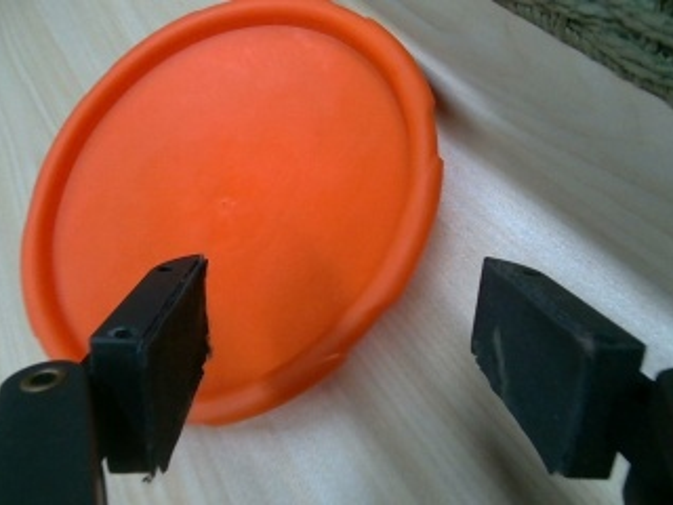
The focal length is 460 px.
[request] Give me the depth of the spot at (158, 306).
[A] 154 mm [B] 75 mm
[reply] B
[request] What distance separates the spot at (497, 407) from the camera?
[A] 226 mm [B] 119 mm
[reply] B
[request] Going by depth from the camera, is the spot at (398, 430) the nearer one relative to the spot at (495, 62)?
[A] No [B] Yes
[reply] B
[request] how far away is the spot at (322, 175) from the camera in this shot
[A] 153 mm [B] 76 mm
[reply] A
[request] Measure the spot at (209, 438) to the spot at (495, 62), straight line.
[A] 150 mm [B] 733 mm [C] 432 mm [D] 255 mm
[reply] A
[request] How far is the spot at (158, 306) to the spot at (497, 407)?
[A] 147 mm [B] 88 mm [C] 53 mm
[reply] B
